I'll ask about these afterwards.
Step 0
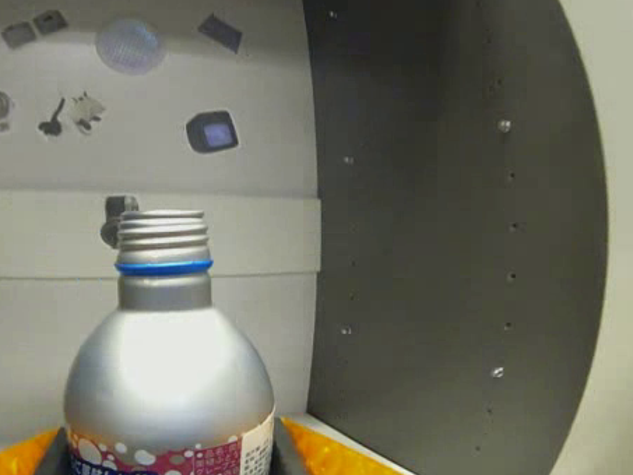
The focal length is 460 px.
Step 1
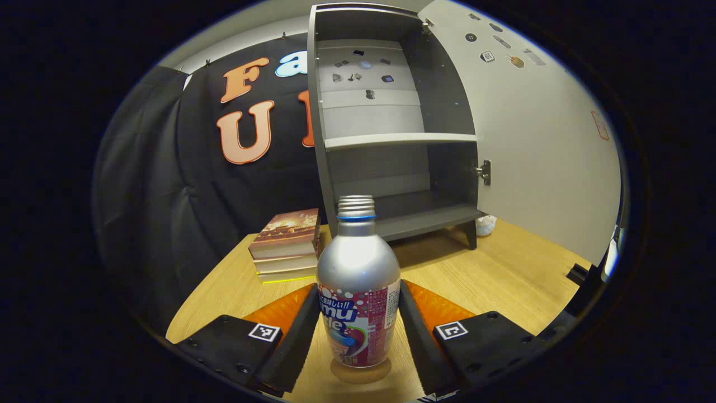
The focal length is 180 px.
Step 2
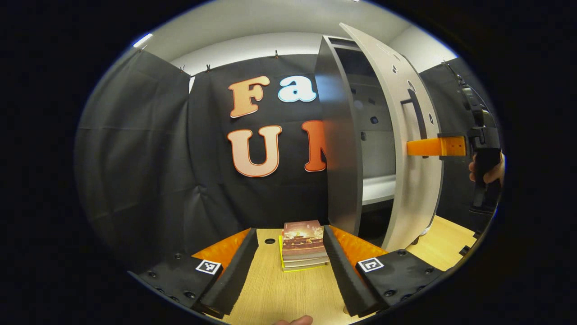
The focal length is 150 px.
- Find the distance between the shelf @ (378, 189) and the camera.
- roughly 401 millimeters
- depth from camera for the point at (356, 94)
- roughly 603 millimeters
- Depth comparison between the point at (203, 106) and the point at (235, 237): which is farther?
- the point at (203, 106)
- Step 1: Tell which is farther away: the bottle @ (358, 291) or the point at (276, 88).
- the point at (276, 88)
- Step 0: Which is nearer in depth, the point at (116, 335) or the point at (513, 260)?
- the point at (116, 335)
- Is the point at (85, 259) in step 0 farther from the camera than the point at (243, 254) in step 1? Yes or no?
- no
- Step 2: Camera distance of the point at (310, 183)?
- roughly 816 millimeters
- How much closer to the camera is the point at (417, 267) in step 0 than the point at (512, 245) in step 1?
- 63 millimeters
